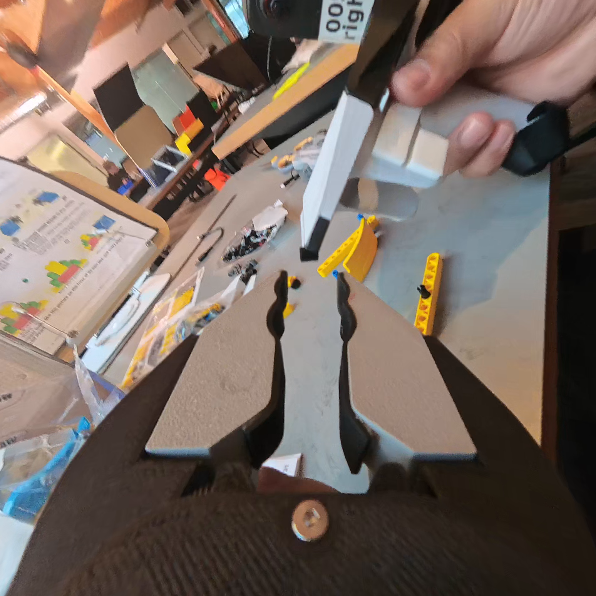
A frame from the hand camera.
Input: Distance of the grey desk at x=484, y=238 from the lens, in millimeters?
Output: 194 millimeters
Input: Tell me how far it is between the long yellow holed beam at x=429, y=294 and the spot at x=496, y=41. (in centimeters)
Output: 12.6 centimeters
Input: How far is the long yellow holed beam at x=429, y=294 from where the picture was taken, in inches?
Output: 7.2 inches
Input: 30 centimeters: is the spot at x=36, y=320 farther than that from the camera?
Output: Yes
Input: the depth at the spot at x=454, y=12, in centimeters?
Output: 14.2 centimeters
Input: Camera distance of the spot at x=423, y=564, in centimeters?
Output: 4.3 centimeters
